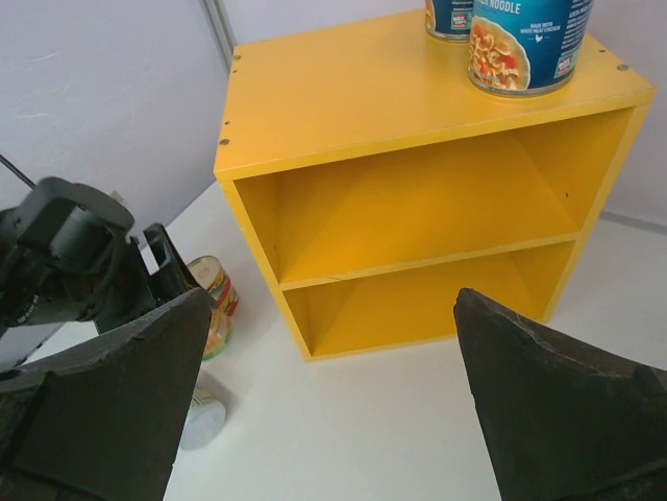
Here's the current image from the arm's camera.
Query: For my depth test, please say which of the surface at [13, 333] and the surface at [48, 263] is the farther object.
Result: The surface at [13, 333].
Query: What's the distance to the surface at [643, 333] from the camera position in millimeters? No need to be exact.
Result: 534 mm.
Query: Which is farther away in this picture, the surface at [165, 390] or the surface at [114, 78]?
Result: The surface at [114, 78].
